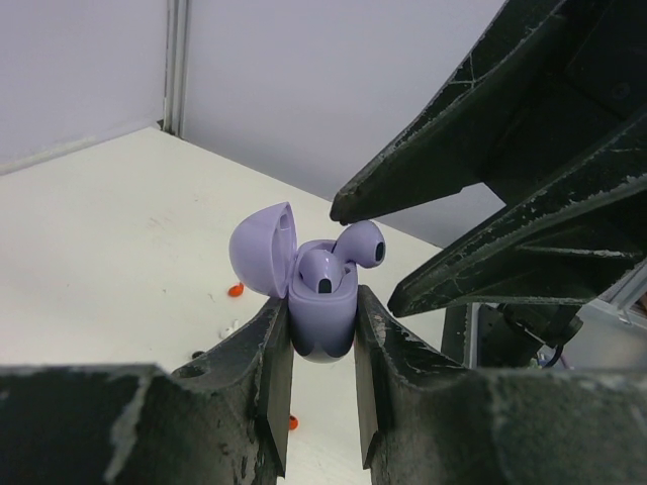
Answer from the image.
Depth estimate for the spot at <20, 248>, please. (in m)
0.489 meters
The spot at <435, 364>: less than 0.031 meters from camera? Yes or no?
No
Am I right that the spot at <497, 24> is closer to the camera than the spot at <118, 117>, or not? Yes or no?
Yes
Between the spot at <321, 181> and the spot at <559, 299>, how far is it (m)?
0.759 meters
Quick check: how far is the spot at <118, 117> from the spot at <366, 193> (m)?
0.811 meters
